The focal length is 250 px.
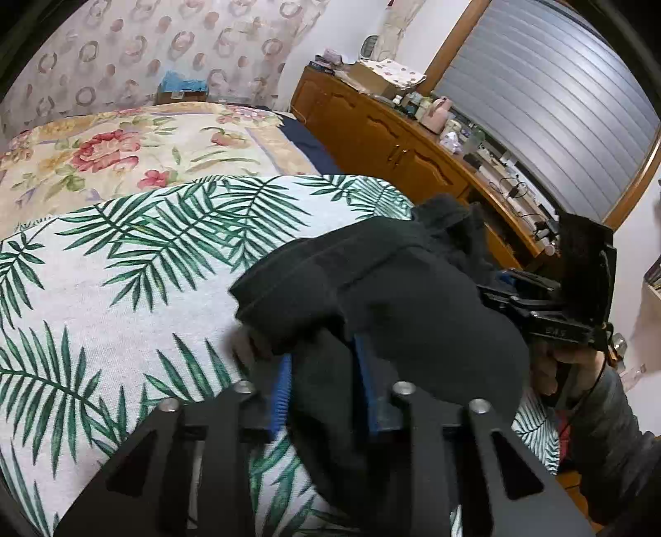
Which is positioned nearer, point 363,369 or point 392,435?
point 392,435

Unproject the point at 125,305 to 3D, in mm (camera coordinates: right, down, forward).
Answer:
(-108, 15, 108)

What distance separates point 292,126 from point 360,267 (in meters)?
1.161

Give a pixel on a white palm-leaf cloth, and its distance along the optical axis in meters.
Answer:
(145, 269), 0.125 meters

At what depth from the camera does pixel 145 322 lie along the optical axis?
0.109 metres

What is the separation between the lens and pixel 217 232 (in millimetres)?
163

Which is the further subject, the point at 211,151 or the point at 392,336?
the point at 211,151

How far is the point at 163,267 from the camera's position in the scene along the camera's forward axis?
0.131 m

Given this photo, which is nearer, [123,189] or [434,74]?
[123,189]

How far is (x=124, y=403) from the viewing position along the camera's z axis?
0.082 m

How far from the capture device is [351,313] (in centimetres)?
13.1

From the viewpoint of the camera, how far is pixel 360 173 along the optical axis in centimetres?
137.8

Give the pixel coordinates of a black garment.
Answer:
(413,310)

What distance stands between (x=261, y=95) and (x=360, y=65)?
742 millimetres

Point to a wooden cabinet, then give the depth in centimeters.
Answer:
(393, 136), 115.4 centimeters

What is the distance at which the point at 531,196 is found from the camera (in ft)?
3.243

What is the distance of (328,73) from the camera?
53.58 inches

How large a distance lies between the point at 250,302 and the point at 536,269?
75.6 cm

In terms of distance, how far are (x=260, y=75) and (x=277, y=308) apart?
1921 millimetres

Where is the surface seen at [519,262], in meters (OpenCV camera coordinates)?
(0.863, -0.068, 0.877)
